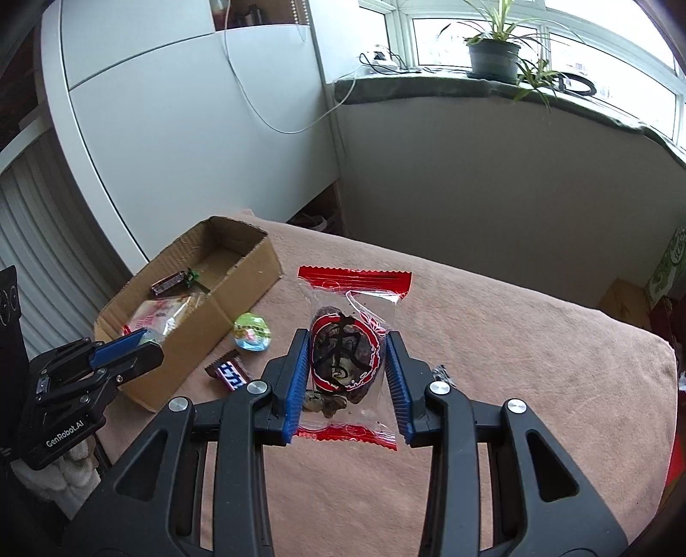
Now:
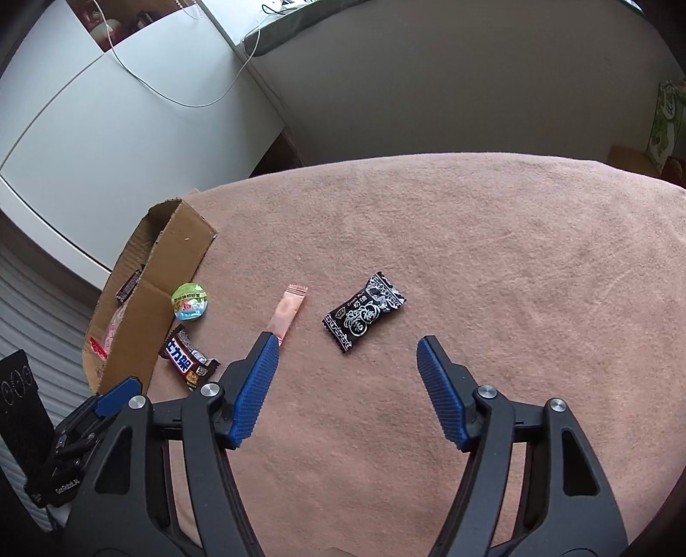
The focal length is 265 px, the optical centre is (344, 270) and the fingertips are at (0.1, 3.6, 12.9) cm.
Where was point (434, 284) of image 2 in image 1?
[476, 382]
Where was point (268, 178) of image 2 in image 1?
[344, 243]
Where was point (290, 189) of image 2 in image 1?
[368, 265]
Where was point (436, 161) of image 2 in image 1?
[491, 286]
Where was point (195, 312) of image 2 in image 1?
[258, 345]
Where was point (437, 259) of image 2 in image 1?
[481, 364]
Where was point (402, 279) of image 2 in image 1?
[456, 374]
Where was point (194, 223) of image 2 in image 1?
[269, 259]
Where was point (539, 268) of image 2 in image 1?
[543, 384]
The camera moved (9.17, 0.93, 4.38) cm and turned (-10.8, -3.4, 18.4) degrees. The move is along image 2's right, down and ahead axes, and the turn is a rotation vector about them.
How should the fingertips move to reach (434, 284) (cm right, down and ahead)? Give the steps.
Same point in image 1: (476, 382)
Lens distortion: too large to triangulate
Depth: about 15.5 cm
Right of the camera: about 5.5 cm
Down from the camera: about 0.9 cm
From the fingertips = (right, down, depth) - fingertips = (5.5, 0.9, 15.5) - (0.1, 3.6, 12.9) = (5.4, -2.7, 2.6) cm
Is that point where the fingertips would close? no
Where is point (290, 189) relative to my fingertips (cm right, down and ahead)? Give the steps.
Same point in image 1: (368, 265)
Lens distortion: small
Corrected for the turn = (368, 265) rotated by (10.8, 3.4, -18.4) degrees = (373, 205)
Parallax in x = 373 - 290 = 83 px
Pixels from centre = 373 - 344 = 29 px
Depth = (focal length * move right - pixels from centre * move ahead) / parallax = (265 * 9.17 - 29 * 4.38) / 83 = (2430.05 - 127.02) / 83 = 2303.03 / 83 = 27.7 cm
Right of the camera: about -5.9 cm
Down from the camera: about -8.9 cm
From the fingertips = (right, down, depth) - fingertips = (-5.9, -8.9, 27.7) - (0.1, 3.6, 12.9) = (-6.0, -12.5, 14.8) cm
Is that point where the fingertips would close? no
